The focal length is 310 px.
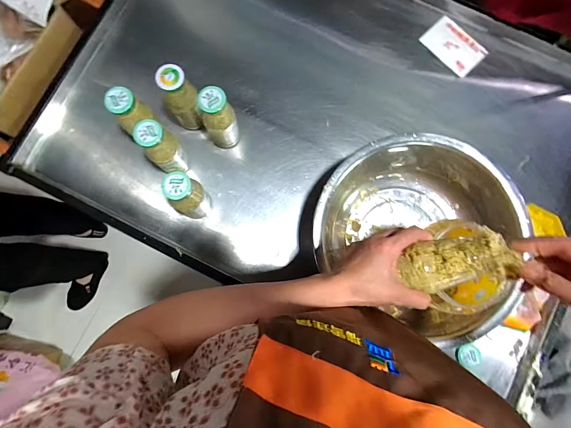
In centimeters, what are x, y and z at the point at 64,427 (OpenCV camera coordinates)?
(-11.3, 10.9, 15.4)

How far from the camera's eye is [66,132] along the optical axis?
2.279ft

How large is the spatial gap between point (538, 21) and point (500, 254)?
68.6cm

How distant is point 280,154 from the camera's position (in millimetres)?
708

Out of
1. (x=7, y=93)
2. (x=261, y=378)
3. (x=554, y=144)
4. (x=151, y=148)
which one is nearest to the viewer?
(x=261, y=378)

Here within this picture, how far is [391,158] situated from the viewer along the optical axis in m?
0.645

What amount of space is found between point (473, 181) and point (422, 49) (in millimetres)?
349

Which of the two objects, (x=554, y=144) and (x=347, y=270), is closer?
(x=347, y=270)

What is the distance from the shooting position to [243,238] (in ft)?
2.265

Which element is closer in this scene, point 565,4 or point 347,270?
point 347,270

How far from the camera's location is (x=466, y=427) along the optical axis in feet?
0.615

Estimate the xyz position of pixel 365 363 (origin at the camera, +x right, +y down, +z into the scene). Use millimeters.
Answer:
(55, 103, 213)

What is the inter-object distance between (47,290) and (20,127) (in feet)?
3.709

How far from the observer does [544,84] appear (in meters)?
0.715

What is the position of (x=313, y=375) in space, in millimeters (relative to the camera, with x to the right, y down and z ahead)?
(17, 98, 186)

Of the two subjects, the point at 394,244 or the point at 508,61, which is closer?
the point at 394,244

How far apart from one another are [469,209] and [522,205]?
8.7 centimetres

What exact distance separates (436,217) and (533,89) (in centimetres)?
35.5

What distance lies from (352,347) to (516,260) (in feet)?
0.768

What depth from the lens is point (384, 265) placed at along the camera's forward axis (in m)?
0.349

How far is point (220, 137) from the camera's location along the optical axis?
0.634 metres

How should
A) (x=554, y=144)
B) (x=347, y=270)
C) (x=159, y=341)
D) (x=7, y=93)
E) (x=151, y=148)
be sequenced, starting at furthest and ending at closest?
(x=554, y=144) > (x=7, y=93) > (x=151, y=148) > (x=347, y=270) > (x=159, y=341)

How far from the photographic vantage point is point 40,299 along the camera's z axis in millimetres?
1463
